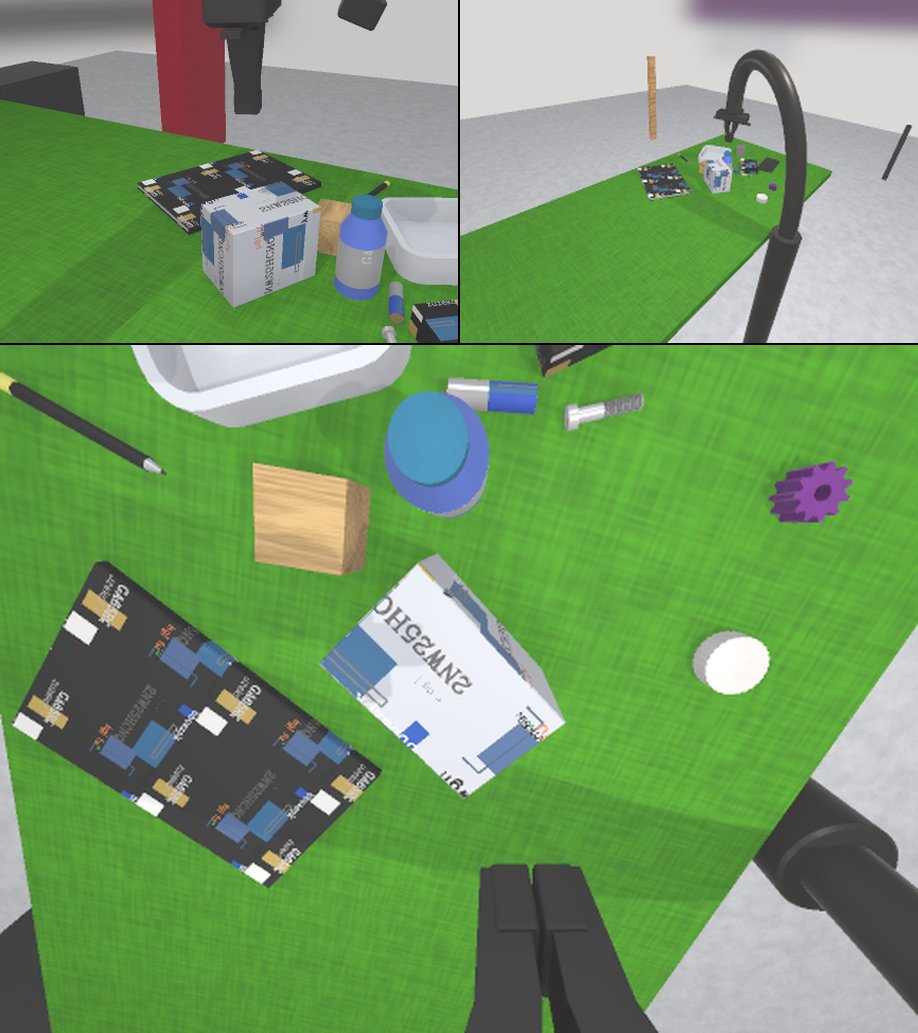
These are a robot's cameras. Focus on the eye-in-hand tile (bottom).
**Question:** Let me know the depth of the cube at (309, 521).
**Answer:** Looks like 21.9 centimeters.

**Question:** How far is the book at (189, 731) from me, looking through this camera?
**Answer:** I'd estimate 31.6 centimeters.

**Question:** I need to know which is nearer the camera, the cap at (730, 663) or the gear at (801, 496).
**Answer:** The gear sits closer.

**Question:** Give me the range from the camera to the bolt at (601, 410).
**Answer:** Approximately 22.7 centimeters.

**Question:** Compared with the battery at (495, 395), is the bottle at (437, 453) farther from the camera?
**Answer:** no

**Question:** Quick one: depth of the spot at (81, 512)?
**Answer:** 27.0 centimeters.

